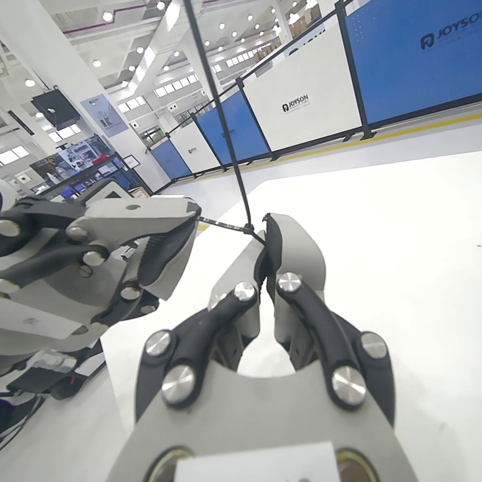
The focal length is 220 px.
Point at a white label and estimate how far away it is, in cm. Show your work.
Location: (301, 474)
Endpoints: (175, 473), (338, 473)
Size in the image = 338 - 175 = 163 px
Physical size ≈ 3.3 cm
Depth = focal length · physical size / size in the image = 220 · 3.3 / 163 = 4.5 cm
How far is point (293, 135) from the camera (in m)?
2.813
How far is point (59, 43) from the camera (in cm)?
367.3
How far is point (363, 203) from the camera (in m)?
0.389
